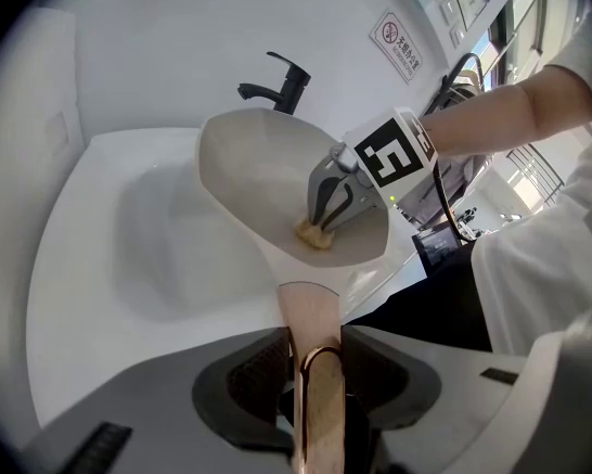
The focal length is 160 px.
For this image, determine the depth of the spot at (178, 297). 5.1 inches.
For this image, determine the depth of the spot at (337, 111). 16.3 inches.
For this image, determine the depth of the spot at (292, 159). 12.7 inches.
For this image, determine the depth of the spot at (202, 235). 7.0 inches.
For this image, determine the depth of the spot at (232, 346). 2.5 inches.
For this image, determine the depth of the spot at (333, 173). 8.0 inches.
